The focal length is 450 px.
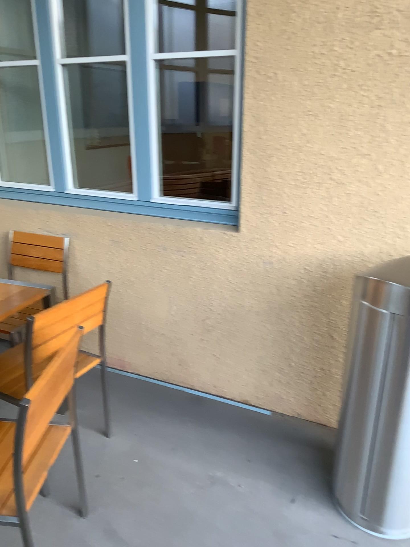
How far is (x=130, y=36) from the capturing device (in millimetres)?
2365

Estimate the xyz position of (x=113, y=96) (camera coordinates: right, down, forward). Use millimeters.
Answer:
(-871, -1640, 4332)

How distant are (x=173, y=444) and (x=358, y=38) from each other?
1.99m

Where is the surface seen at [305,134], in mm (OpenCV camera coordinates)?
(445, -584, 1990)

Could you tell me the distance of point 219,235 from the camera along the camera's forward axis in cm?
233

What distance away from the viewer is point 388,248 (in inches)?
77.5

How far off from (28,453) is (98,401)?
1.27 meters

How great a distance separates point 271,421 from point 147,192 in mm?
1432

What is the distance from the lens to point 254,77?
2033mm

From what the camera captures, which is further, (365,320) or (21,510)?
(365,320)

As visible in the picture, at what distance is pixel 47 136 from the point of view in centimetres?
345

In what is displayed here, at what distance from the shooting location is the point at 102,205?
265 centimetres

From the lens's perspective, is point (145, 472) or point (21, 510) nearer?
point (21, 510)

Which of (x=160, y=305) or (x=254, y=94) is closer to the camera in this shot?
(x=254, y=94)

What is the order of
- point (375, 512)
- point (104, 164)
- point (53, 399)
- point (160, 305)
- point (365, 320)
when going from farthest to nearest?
point (104, 164) → point (160, 305) → point (375, 512) → point (365, 320) → point (53, 399)

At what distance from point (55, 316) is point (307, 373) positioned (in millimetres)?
1302

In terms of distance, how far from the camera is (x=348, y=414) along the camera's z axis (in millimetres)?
1711

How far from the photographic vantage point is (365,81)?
5.98 feet

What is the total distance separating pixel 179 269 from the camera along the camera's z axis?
2.49 metres

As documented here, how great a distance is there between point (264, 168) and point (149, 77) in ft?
2.76

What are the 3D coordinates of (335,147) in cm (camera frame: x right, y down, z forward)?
(57, -52, 195)

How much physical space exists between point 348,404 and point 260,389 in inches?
33.5

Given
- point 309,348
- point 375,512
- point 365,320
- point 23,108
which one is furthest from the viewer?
point 23,108
